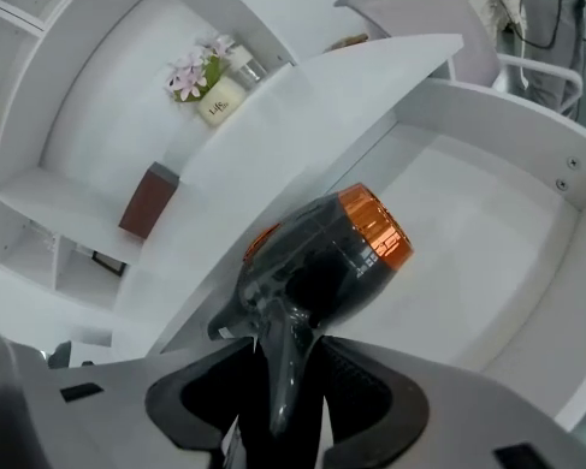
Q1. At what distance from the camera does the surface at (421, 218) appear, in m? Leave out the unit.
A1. 0.18

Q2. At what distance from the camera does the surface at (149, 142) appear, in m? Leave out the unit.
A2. 0.48

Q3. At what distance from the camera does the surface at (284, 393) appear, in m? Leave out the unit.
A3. 0.08

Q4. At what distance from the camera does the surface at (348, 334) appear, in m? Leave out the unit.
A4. 0.17

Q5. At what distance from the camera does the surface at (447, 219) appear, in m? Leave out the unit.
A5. 0.16

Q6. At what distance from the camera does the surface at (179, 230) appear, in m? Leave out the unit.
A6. 0.27

